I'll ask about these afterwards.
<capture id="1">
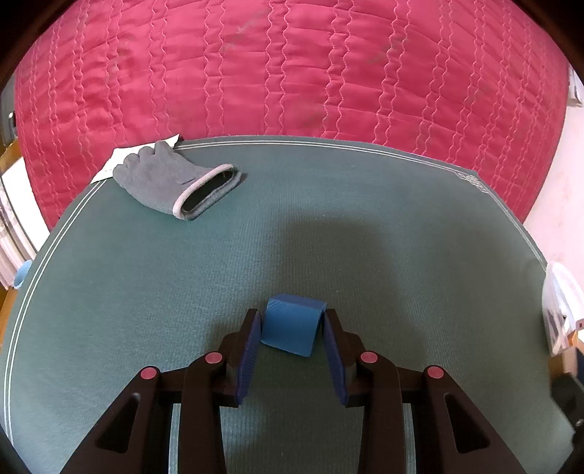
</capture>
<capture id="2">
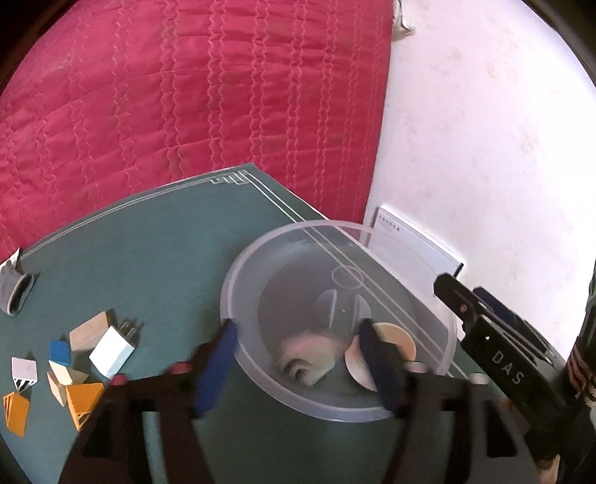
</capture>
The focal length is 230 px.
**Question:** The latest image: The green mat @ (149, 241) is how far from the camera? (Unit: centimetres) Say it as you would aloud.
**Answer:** Twenty-eight centimetres.

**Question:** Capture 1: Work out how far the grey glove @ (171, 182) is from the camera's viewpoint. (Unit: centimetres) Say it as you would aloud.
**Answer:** Twenty centimetres.

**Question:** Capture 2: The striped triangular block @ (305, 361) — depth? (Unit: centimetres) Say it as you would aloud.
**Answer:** Seventeen centimetres.

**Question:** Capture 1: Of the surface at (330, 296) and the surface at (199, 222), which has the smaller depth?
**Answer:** The surface at (330, 296).

